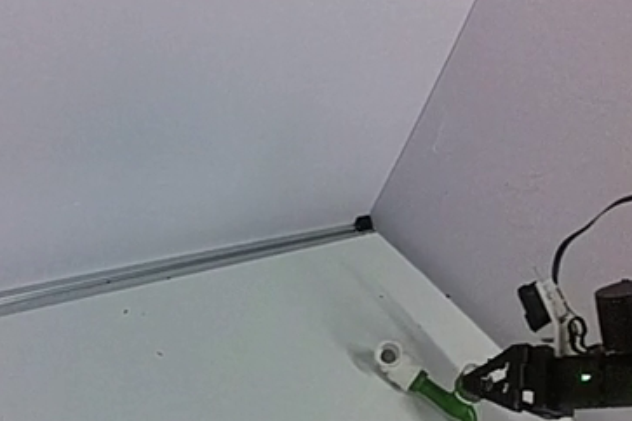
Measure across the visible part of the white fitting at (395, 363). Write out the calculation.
Physical span ~ 5.7 cm
Opposite edges: (378, 347), (413, 381)
Span in the image = sqrt((413 - 378)**2 + (381 - 347)**2) = 49 px
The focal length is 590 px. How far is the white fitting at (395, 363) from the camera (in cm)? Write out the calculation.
Depth = focal length * physical span / span in the image = 590 * 5.7 / 49 = 68.6 cm
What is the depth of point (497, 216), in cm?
81.5
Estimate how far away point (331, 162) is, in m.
0.827
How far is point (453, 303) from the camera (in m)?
0.860
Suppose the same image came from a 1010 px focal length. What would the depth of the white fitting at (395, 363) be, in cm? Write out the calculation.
Depth = focal length * physical span / span in the image = 1010 * 5.7 / 49 = 117.5 cm
